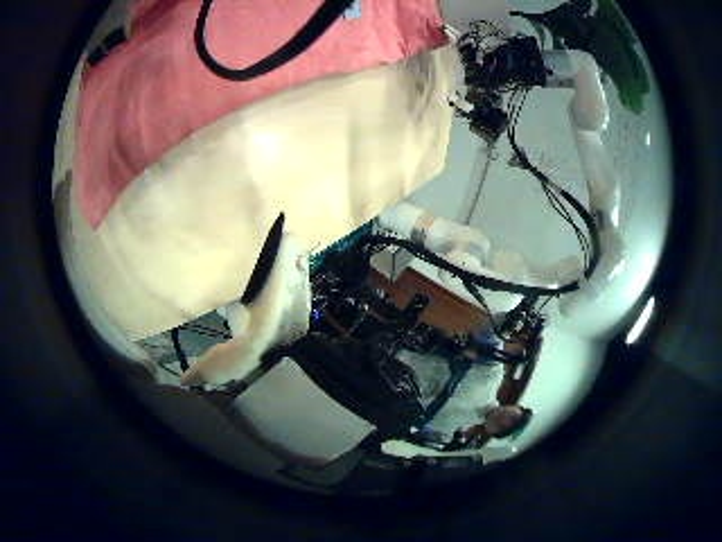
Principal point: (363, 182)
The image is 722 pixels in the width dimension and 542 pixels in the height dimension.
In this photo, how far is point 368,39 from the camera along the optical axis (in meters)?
0.208

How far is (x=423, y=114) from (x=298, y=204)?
1.294 ft

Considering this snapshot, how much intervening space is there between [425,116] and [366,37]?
307mm

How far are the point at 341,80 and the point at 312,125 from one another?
8.5 cm

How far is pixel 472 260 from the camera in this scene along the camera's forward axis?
327mm

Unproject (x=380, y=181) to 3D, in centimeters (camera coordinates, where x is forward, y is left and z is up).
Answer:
(39.6, -3.8, 0.3)

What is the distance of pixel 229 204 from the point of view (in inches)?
6.89

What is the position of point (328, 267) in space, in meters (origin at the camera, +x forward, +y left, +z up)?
(0.425, 0.095, -0.227)

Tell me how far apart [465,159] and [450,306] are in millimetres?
1349

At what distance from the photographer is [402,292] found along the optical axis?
1.467 m

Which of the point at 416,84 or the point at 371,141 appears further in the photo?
the point at 416,84

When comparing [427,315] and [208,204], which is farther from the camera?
[427,315]

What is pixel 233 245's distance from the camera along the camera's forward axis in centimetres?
19.1

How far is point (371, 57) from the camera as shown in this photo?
0.223m

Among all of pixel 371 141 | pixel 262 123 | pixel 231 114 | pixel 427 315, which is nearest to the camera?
pixel 231 114

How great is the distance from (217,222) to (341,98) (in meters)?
0.246

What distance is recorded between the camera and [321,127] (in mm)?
240

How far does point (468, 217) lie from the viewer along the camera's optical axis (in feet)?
3.837

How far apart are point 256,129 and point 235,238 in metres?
0.147

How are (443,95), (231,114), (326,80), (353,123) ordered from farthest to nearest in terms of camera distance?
(443,95) → (353,123) → (326,80) → (231,114)

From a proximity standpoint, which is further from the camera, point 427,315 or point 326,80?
point 427,315

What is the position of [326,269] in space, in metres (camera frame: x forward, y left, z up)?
(0.423, 0.101, -0.233)

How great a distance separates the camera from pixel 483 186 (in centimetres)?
100.3
